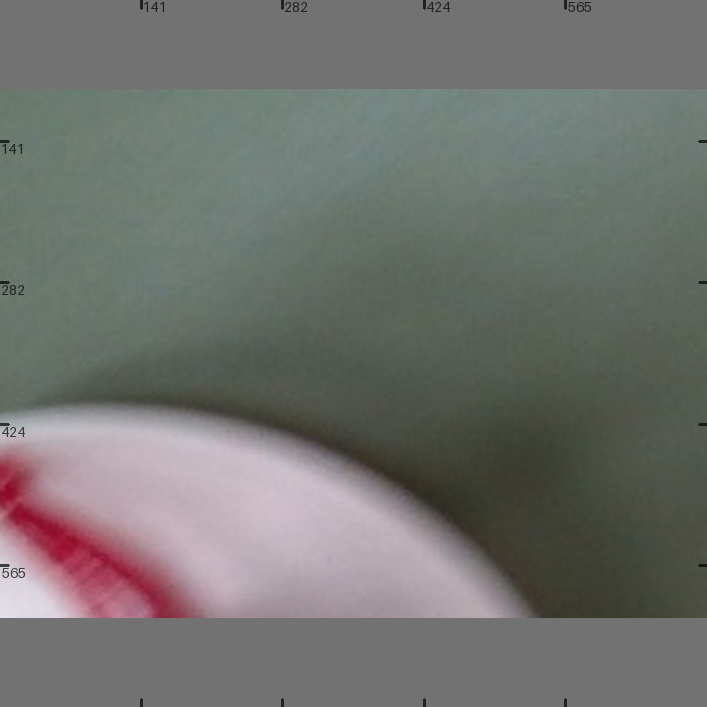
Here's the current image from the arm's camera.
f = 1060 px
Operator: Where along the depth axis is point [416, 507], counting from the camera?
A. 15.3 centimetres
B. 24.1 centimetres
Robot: B. 24.1 centimetres
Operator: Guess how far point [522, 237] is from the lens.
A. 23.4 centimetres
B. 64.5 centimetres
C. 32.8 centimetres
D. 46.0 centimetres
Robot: A. 23.4 centimetres
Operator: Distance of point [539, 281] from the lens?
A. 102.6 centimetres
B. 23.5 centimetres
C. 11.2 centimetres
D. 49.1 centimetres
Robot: B. 23.5 centimetres
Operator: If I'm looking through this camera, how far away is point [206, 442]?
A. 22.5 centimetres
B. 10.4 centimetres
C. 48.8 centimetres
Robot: A. 22.5 centimetres
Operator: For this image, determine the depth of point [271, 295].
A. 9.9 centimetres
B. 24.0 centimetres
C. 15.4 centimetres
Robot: B. 24.0 centimetres
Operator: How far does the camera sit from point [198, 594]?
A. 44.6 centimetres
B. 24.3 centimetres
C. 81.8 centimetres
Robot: B. 24.3 centimetres
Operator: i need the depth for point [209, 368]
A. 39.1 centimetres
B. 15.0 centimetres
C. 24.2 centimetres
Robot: C. 24.2 centimetres
